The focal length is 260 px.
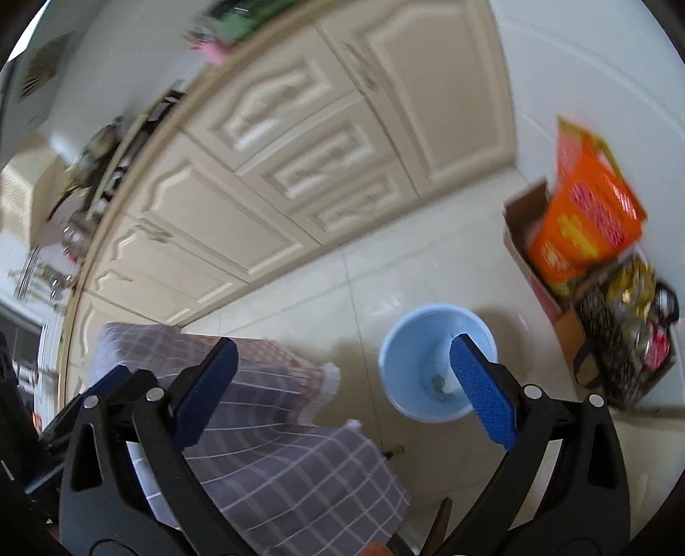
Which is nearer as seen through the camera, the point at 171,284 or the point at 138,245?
the point at 138,245

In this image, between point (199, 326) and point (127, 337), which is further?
point (199, 326)

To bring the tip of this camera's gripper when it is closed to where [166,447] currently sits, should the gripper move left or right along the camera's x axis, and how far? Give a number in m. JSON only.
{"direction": "left", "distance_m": 0.046}

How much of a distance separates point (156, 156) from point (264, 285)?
0.79 meters

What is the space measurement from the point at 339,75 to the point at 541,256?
0.66 metres

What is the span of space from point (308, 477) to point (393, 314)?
26.49 inches

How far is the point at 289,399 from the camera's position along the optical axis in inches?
13.24

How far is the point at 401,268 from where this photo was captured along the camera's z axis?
0.91 metres

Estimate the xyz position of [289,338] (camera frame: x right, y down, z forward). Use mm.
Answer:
(-222, 298, 1020)

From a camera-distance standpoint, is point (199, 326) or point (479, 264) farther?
point (199, 326)

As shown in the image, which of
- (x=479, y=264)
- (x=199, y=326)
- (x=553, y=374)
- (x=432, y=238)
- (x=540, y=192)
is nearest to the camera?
(x=553, y=374)

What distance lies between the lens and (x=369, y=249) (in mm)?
1004

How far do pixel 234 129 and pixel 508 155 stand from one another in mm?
878

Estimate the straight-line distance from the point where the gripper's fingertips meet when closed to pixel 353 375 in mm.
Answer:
769

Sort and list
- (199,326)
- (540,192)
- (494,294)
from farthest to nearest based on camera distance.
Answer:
(199,326) > (494,294) > (540,192)

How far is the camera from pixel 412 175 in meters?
0.79

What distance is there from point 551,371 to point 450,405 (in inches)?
12.51

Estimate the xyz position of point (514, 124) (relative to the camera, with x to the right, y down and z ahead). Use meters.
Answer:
(0.548, -0.450, 0.633)

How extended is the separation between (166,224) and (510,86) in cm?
116.9

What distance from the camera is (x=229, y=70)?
421mm

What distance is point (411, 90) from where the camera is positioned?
538 mm

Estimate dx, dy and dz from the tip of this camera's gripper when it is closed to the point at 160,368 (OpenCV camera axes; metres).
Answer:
(-0.243, 0.102, 0.137)

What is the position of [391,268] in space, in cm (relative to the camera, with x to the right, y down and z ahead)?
(16.6, 1.7, 92.3)

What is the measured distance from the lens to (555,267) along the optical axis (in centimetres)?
49.6

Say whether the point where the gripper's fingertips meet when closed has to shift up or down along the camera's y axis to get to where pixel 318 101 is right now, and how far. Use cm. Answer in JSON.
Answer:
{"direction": "up", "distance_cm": 42.1}

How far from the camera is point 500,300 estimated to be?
68.7 centimetres

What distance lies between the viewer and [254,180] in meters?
0.70
